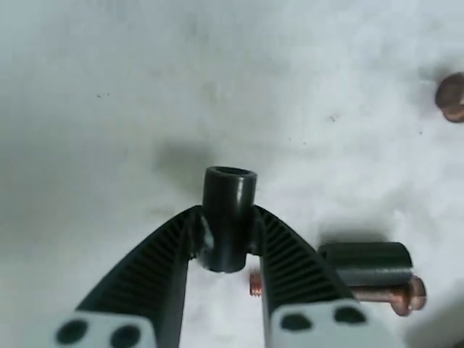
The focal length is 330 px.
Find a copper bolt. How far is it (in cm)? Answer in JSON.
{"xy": [450, 93], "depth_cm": 11.7}
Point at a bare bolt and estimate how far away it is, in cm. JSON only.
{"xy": [407, 297], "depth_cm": 13.3}
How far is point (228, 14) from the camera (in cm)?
11.7
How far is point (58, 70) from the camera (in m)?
0.121
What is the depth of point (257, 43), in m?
0.120
